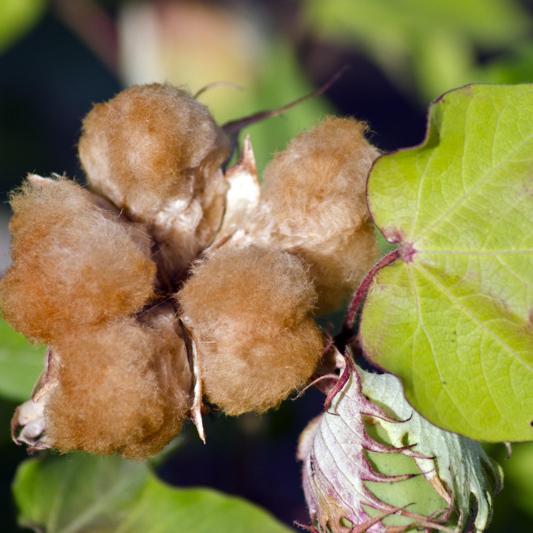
Prompt: I'd like to know the width of the dried boll segment at pixel [160, 165]. Report lengths in inches.
Response: 1.0

Prompt: Tell me the distance from the camera to the dried boll segment at pixel [160, 165]. Report lengths in inches.
Response: 5.1

